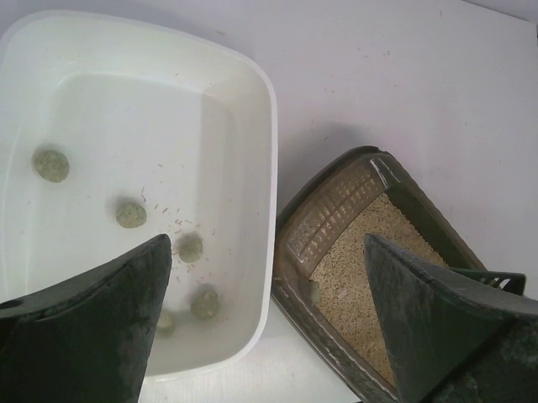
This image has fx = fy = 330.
Query: In which direction and by how much should the end effector translate sideways to align with the litter box located at (335, 220)? No need to be exact. Answer in a sentence.
Result: The side-to-side move that centers the gripper on the litter box located at (335, 220) is 83 mm right.
Query: How far forward of the tool tip is the white tray located at (271, 126), along the tool axis? No need to be exact. Answer in a sentence.
Result: Moving straight along its axis, the tool tip reaches the level of the white tray located at (271, 126) after 228 mm.
Query: how far forward must the claw go to be level with the litter box located at (335, 220)
No need to be exact. Answer in a sentence.
Result: Along the gripper's pointing direction, the litter box located at (335, 220) lies ahead of the fingertips by 163 mm.
Query: How far across, left or right, is the white tray located at (271, 126) from the jaws? No need to be exact. Answer in a sentence.
Result: Relative to the jaws, the side-to-side position of the white tray located at (271, 126) is 3 mm right.
